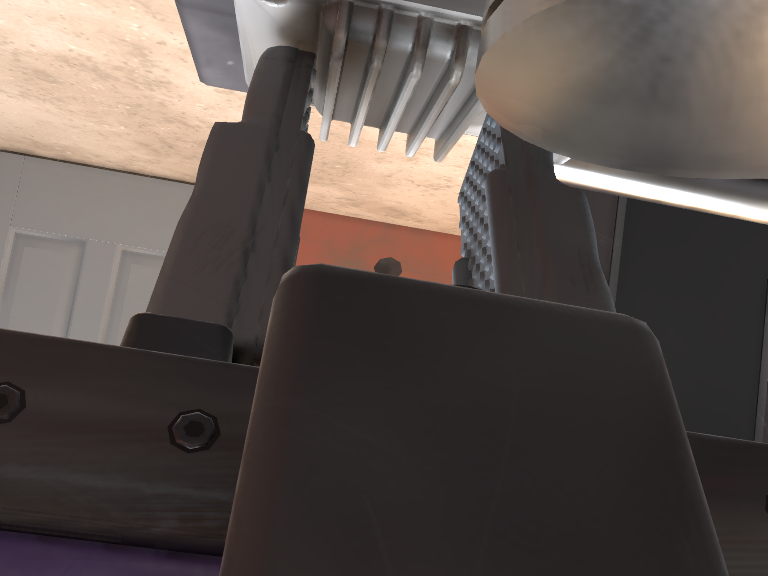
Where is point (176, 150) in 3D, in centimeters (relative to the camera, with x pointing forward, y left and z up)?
(201.8, 57.3, 38.0)

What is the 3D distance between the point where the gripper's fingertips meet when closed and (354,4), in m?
0.034

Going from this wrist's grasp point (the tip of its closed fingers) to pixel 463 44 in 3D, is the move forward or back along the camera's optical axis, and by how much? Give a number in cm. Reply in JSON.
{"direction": "back", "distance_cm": 2.8}

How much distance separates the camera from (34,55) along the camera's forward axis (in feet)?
4.788

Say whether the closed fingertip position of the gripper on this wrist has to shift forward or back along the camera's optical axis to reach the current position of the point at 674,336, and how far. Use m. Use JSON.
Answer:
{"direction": "forward", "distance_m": 0.339}

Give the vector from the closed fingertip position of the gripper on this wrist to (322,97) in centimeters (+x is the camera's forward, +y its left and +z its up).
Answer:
(0.6, 1.5, 0.8)

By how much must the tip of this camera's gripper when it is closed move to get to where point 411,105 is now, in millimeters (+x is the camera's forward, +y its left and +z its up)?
(1, -4, 5)

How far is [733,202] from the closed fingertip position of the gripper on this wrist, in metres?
0.109

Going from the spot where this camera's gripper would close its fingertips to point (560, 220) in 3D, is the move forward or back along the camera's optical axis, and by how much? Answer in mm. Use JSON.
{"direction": "back", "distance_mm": 36}

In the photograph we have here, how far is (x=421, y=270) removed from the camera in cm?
256.0

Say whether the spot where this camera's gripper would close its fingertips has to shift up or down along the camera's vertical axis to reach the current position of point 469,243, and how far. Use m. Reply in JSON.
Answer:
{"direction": "down", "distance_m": 0.025}

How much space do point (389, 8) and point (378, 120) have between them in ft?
0.144

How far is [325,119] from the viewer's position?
0.158m

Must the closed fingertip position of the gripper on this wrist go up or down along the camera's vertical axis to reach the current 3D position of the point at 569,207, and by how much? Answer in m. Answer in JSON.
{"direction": "down", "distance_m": 0.020}

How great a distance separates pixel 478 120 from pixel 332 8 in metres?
0.056

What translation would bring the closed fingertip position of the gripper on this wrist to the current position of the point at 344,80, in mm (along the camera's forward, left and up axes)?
(-7, 10, 8)

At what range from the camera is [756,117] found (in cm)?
6.6

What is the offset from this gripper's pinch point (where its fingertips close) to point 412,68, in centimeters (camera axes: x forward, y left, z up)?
(-2.8, -0.3, 0.4)

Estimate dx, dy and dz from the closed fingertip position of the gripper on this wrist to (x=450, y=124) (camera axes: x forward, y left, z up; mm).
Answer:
(7, -13, 2)

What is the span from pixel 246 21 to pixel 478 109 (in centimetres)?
4.7
